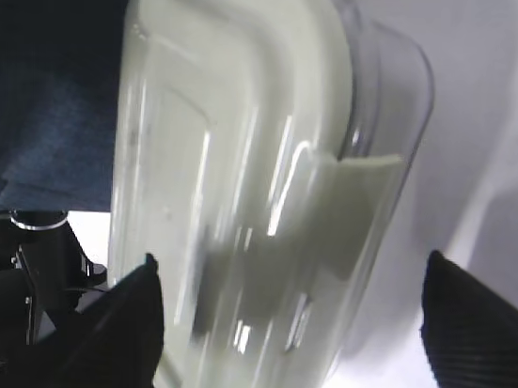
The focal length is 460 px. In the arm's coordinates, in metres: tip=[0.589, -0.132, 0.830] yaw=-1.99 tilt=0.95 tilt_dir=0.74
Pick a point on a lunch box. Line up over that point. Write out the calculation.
Lunch box: pixel (239, 220)
Spot straight below the gripper: (291, 289)
Error right in the image ~ 0.001 m
Error up in the image ~ 0.020 m
Image right, in the arm's axes = (cos(yaw), sin(yaw)) = (cos(-1.99), sin(-1.99)) = (-0.407, -0.913)
Image up, in the arm's axes = (-sin(yaw), cos(yaw)) = (0.913, -0.407)
Move = error right * image right + error up * image up = 0.001 * (-0.407, -0.913) + 0.020 * (0.913, -0.407) = (0.018, -0.009) m
Goal = tip + move = (0.589, -0.132) + (0.018, -0.009) = (0.607, -0.141) m
Length of the move = sqrt(0.018**2 + (-0.009)**2) = 0.02012 m
Already lined up (within 0.02 m)? 0.02012 >= 0.02, so no
